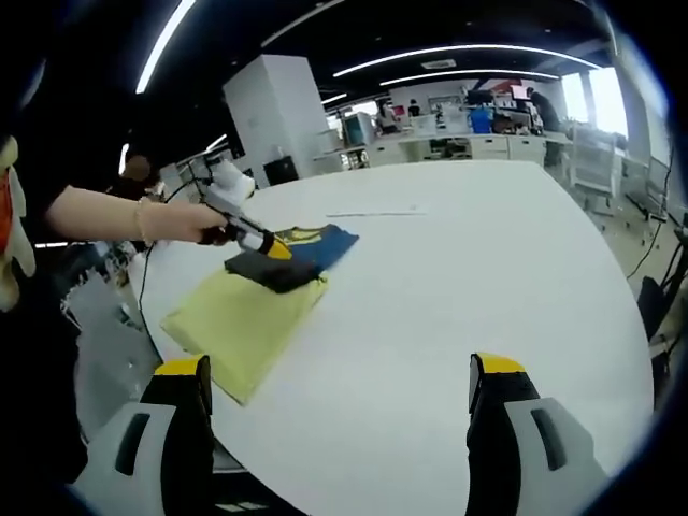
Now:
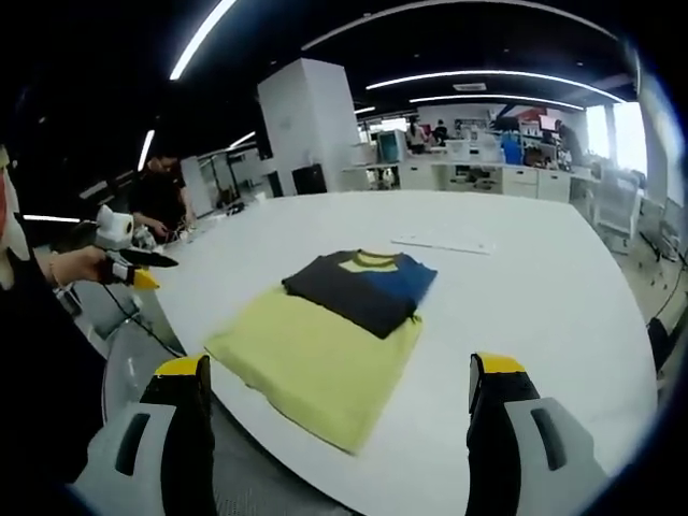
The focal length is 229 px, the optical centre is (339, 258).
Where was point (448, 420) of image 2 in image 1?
[327, 377]
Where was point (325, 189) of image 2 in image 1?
[296, 178]
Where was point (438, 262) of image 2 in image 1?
[363, 228]
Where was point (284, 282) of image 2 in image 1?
[226, 263]
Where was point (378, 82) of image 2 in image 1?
[345, 68]
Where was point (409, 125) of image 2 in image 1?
[378, 108]
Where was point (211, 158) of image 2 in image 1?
[189, 163]
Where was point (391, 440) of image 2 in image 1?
[271, 391]
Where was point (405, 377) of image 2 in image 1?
[297, 333]
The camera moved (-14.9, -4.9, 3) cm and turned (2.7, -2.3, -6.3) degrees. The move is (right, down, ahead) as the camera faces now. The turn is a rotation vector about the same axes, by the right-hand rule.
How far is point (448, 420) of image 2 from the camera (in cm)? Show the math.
In image 1: (327, 377)
Lens distortion: too large to triangulate
Depth ≈ 19.5 cm
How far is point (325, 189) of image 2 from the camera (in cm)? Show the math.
In image 1: (296, 178)
Lens distortion: small
Corrected for the turn = (296, 178) rotated by (-2.7, 2.3, 6.3) degrees = (314, 187)
Disparity in x = 314 - 325 = -11 px
Pixels from centre = 314 - 339 = -25 px
Depth = (focal length · move right - pixels from centre · move ahead) / disparity = (229 · (-14.9) - (-25) · 3) / (-11) = (-3412.1 - (-75)) / (-11) = -3337.1 / (-11) = 303.4 cm
